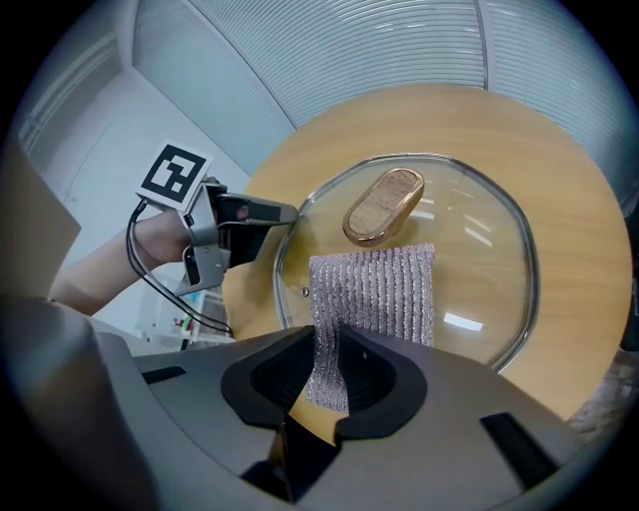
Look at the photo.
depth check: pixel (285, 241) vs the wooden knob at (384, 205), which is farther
Pixel (285, 241).
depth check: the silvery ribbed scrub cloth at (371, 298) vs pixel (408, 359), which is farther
The silvery ribbed scrub cloth at (371, 298).
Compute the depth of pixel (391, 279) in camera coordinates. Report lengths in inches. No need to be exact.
About 4 inches.
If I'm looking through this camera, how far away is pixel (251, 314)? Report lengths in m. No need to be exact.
About 0.21 metres.
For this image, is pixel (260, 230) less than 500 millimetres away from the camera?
Yes.
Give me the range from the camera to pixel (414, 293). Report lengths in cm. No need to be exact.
About 9 centimetres.
